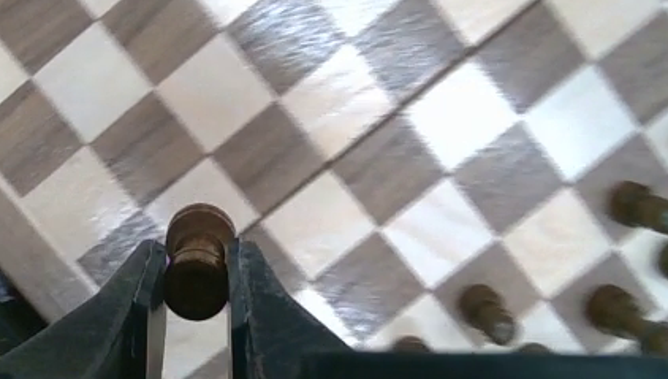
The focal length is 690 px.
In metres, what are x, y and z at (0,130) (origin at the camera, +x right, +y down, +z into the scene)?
(-0.115, -0.020, 0.223)

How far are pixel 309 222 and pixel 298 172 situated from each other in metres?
0.02

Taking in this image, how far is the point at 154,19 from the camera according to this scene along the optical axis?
0.736 feet

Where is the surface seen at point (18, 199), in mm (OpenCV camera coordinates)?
(-111, 3, 228)

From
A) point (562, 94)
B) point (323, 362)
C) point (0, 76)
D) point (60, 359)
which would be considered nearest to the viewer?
point (323, 362)

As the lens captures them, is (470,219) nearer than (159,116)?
No

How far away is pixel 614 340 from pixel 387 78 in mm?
128

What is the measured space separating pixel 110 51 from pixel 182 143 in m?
0.04

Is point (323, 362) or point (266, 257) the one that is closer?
point (323, 362)

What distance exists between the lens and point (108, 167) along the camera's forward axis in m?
0.23

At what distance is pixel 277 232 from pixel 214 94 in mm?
53

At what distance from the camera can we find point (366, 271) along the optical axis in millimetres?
250

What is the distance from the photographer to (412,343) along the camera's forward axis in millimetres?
256

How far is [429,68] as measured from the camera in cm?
24.0

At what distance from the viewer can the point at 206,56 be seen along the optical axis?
0.751ft

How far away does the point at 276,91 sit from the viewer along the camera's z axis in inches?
9.21

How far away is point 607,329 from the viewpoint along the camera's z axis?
25.8 cm

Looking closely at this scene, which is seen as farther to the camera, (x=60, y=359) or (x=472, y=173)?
(x=472, y=173)

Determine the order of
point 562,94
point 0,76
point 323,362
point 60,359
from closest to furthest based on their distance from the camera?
point 323,362
point 60,359
point 0,76
point 562,94

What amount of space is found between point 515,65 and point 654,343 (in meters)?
0.10

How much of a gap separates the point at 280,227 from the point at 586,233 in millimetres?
108

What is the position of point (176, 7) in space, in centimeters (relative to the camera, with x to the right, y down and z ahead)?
(-5.3, -6.1, 22.5)

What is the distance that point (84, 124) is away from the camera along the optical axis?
0.23 metres
